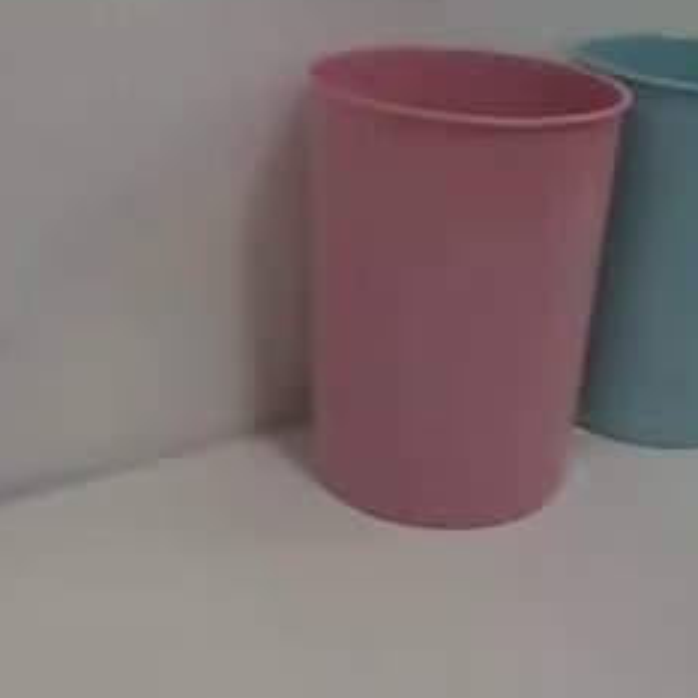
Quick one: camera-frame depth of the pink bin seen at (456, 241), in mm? 559 millimeters
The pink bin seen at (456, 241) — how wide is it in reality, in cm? 14.4 centimeters
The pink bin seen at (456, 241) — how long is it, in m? 0.266 meters
